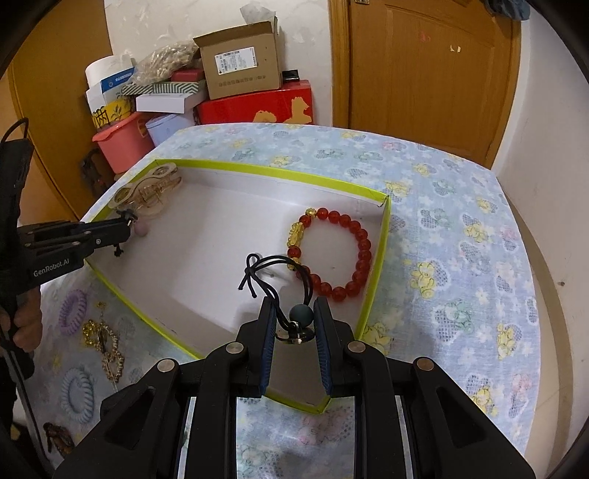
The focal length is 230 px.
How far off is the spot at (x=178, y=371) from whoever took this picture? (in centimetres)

It's 6.0 cm away.

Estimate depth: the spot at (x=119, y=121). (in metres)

Depth: 0.533 m.

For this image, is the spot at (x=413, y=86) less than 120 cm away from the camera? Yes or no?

Yes.

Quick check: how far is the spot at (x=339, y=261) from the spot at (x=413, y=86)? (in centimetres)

Approximately 90.0 cm.

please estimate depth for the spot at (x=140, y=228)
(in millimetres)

It's roughly 190 mm from the lens.

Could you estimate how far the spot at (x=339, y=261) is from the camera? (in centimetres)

Somewhere near 16.0 cm.

